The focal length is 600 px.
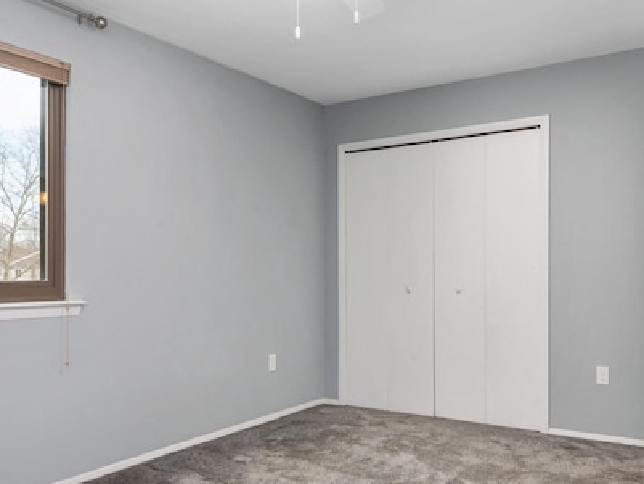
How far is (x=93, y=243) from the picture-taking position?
3119mm

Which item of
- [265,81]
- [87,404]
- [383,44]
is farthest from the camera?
[265,81]

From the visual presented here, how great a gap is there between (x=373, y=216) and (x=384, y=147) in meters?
0.54

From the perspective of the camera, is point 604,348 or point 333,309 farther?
point 333,309

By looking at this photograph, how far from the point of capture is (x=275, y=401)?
436cm

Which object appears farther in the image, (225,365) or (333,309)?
(333,309)

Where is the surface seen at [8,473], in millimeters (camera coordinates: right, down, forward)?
(-1445, 1066, 2639)

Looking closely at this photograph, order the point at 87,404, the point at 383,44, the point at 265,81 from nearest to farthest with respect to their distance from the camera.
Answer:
1. the point at 87,404
2. the point at 383,44
3. the point at 265,81

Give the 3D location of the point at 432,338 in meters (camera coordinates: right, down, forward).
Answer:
(0.82, 0.72, 4.43)

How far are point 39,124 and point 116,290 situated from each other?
3.02 feet

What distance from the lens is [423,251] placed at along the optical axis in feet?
14.8

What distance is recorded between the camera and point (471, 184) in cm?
434

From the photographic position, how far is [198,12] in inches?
126

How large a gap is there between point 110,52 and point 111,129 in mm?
411

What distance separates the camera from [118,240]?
3244 millimetres

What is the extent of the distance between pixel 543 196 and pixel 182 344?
254 cm

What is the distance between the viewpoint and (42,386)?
2813 millimetres

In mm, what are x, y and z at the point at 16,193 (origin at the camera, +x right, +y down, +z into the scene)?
(-1485, -232, 2889)

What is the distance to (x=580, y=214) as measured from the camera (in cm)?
397

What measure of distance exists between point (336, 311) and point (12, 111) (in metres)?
2.82

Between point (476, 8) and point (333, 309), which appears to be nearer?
point (476, 8)

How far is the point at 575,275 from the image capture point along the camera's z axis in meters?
3.95

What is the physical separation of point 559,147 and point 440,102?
916mm
